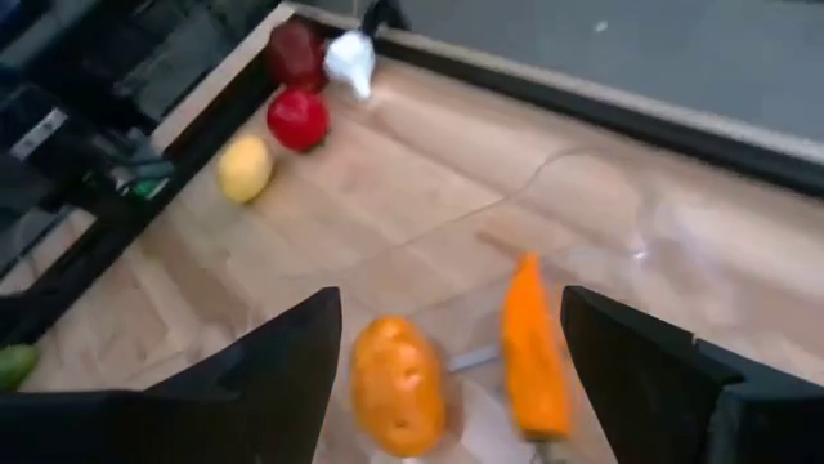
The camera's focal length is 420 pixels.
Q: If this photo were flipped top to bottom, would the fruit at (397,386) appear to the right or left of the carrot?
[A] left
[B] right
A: A
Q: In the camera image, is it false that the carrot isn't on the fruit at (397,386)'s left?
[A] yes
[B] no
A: B
